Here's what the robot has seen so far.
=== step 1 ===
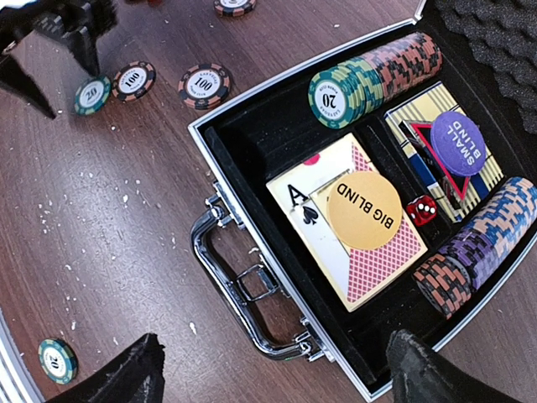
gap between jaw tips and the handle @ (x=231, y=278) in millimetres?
93 millimeters.
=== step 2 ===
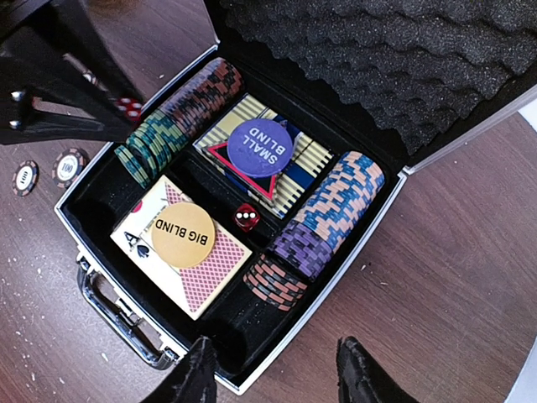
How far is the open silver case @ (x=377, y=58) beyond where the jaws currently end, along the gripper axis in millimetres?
100 millimeters.
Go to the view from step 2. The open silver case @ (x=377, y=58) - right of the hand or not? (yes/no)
Yes.
